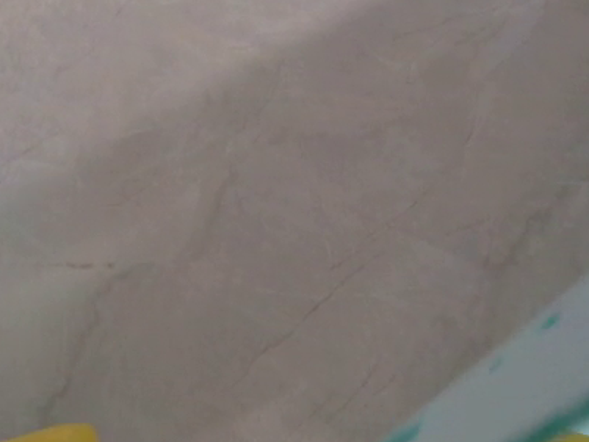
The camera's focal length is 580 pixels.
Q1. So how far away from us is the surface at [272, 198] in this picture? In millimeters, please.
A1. Approximately 229 mm

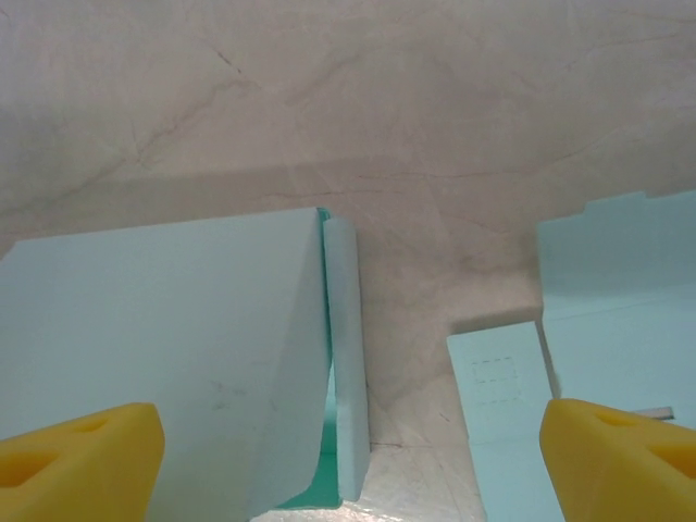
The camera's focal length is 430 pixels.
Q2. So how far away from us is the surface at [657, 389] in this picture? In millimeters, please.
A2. Approximately 160 mm

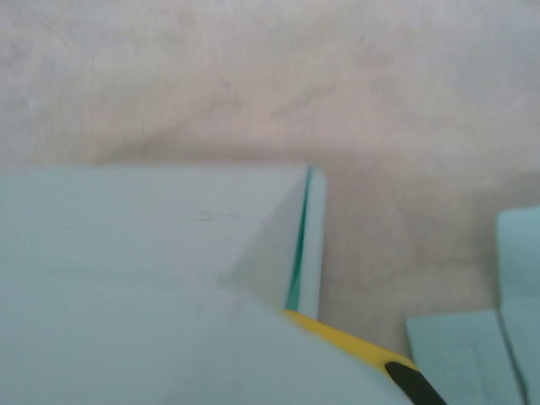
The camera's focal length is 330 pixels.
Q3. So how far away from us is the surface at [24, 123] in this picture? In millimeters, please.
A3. Approximately 246 mm

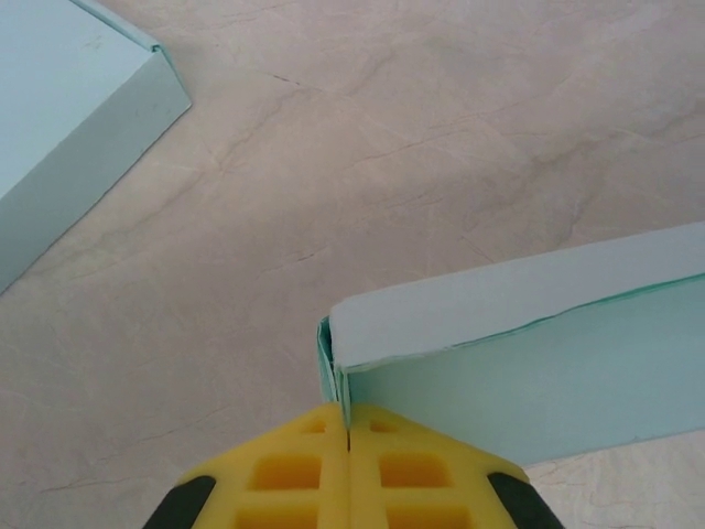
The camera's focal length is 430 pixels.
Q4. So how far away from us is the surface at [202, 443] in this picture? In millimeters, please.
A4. Approximately 193 mm

